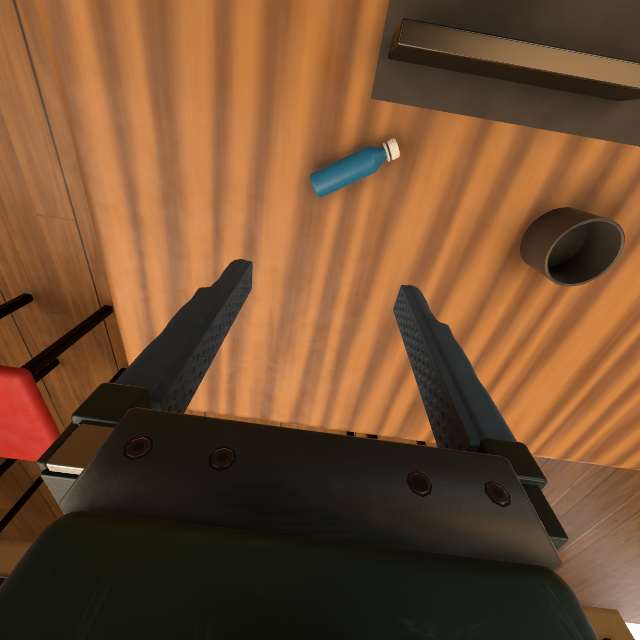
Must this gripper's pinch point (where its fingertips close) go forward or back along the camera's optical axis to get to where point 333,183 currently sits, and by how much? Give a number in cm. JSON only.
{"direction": "forward", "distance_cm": 13.5}

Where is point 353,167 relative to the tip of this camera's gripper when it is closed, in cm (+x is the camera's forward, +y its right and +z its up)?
(12.7, 3.0, 13.1)

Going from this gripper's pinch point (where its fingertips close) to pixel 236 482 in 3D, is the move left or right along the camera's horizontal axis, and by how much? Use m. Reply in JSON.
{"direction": "left", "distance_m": 0.017}

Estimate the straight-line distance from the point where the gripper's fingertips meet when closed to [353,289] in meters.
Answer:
0.229

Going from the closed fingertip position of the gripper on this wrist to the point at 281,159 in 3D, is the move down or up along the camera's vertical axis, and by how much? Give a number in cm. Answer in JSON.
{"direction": "up", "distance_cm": 15.0}

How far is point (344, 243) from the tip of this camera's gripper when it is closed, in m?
0.208

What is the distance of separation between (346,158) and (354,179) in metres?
0.021

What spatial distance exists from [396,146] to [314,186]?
0.283ft

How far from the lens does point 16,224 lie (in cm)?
112.8

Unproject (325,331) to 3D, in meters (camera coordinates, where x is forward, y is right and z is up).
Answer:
(0.429, 0.008, -0.016)

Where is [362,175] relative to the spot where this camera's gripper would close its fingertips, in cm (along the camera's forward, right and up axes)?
(13.3, 4.0, 12.6)

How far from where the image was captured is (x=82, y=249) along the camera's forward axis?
3.835 ft

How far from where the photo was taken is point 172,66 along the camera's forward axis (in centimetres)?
27.9

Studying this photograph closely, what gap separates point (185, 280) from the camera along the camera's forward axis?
39.6cm

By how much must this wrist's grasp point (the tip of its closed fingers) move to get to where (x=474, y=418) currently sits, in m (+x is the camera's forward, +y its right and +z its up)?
(-0.081, 0.041, -0.047)

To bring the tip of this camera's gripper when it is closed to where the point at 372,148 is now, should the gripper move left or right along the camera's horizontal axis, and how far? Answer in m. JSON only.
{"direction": "right", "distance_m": 0.048}

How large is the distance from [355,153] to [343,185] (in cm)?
3.1

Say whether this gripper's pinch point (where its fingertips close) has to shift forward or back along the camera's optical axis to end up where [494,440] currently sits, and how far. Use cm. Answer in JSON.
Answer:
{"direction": "back", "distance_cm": 8.8}

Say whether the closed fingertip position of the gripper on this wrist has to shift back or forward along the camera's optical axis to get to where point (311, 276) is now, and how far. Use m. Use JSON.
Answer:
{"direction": "forward", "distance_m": 0.218}

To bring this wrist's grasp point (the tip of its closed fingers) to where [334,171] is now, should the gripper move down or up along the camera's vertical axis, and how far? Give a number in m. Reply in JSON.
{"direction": "up", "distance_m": 0.129}
